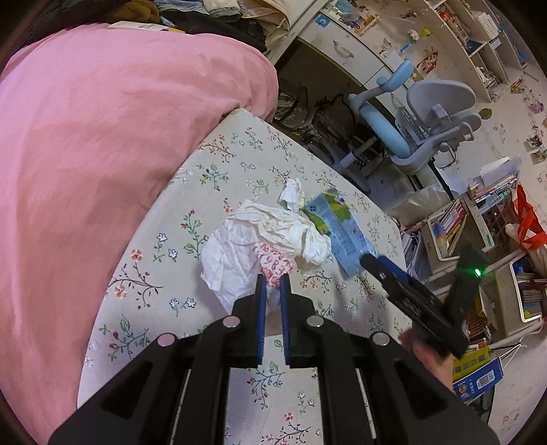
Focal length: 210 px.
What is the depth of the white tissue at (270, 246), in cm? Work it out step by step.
Physical size ≈ 9.1 cm
Endpoints: (218, 298), (301, 216)
Size in the image = √((301 − 218)² + (298 − 216)²) = 117 px
Distance = focal length × physical size ÷ size in the image = 210 × 9.1 ÷ 117 = 16.3 cm
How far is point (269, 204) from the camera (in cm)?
27.6
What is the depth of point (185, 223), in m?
0.196
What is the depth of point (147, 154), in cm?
17.7
